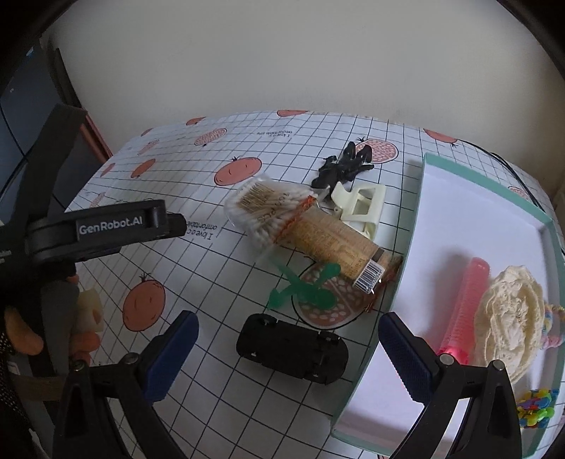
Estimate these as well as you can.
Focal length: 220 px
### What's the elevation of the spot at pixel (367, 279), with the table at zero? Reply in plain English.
Relative to the table, the height of the spot at pixel (367, 279) is 1.0 inches.

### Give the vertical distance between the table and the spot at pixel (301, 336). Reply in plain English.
The spot at pixel (301, 336) is 1.0 inches above the table.

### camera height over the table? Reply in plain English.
The camera is 6.5 inches above the table.

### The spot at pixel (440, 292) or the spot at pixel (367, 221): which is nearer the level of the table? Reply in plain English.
The one that's lower is the spot at pixel (440, 292).

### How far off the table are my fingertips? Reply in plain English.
The fingertips are 1.6 inches off the table.

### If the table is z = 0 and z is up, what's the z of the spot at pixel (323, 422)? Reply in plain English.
Relative to the table, the height of the spot at pixel (323, 422) is 0.0 inches.

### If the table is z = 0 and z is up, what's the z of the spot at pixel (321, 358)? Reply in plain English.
Measured up from the table, the spot at pixel (321, 358) is at 1.0 inches.

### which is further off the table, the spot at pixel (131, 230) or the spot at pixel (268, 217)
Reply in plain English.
The one that's higher is the spot at pixel (131, 230).

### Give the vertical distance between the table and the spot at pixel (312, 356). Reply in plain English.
Measured up from the table, the spot at pixel (312, 356) is at 1.0 inches.

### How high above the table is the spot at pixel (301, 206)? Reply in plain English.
Measured up from the table, the spot at pixel (301, 206) is at 1.1 inches.

